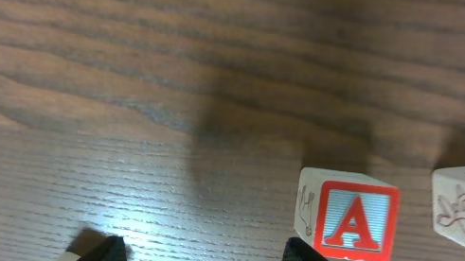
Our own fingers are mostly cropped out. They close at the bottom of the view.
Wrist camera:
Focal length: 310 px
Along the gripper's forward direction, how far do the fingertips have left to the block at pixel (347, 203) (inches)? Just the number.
0.8
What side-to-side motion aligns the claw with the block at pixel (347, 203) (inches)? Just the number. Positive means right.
2.1
